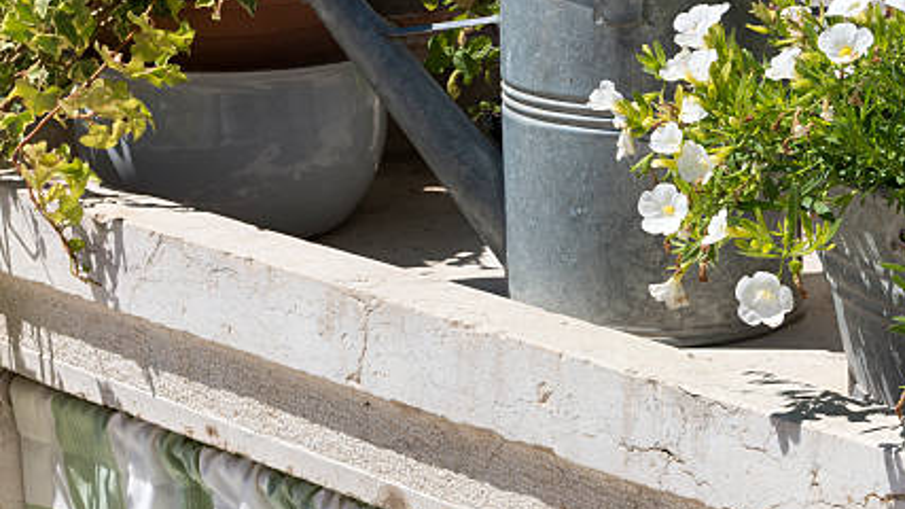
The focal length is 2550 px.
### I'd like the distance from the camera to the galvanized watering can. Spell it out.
One hundred eighty-two centimetres.

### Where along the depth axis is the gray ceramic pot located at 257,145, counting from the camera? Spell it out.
Two hundred eleven centimetres.

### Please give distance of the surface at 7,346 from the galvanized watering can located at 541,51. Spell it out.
Sixty centimetres.

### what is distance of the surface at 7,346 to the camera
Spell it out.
Two hundred twelve centimetres.

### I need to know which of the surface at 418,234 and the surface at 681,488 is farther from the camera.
The surface at 418,234.

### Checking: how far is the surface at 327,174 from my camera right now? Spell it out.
Two hundred fifteen centimetres.

